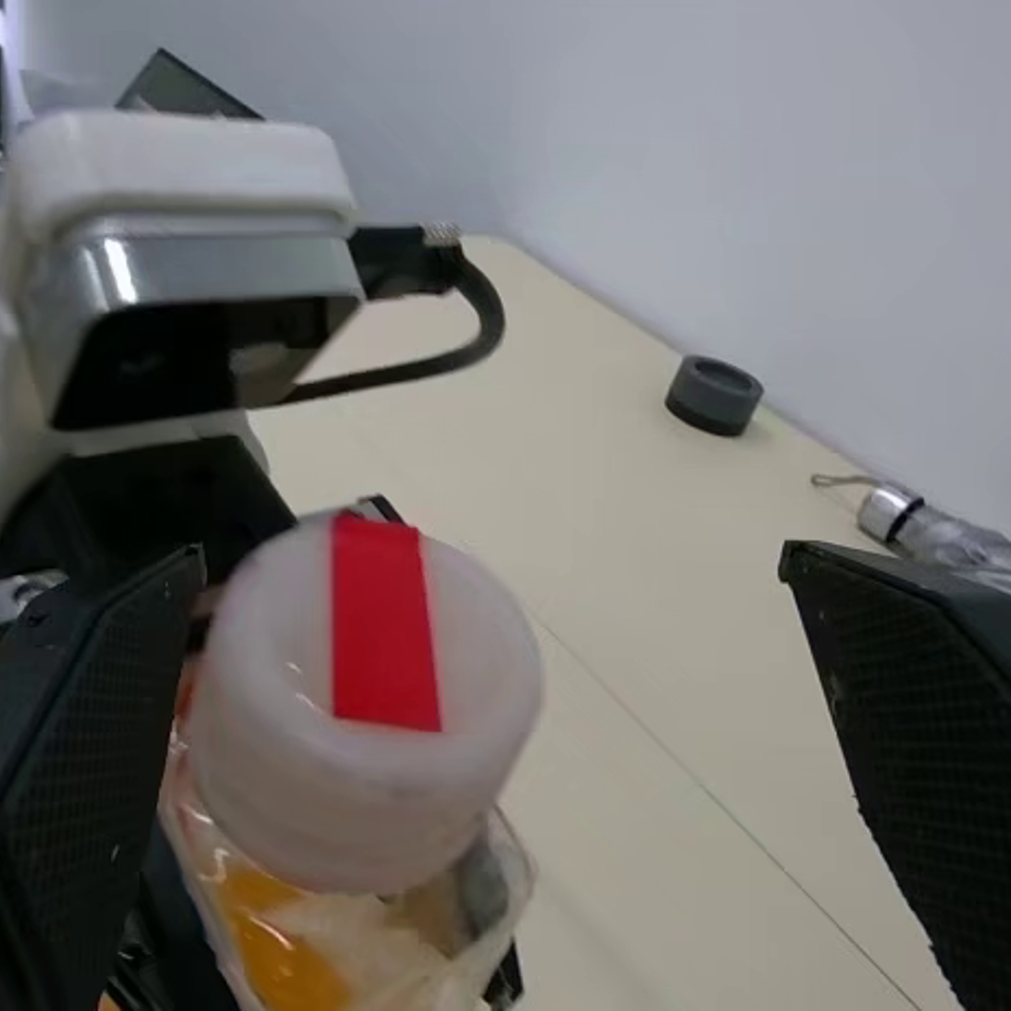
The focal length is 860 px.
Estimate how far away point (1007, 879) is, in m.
0.07
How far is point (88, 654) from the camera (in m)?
0.07
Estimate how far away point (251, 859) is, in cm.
10.4
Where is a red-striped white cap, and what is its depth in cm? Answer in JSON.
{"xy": [360, 674], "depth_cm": 9.7}
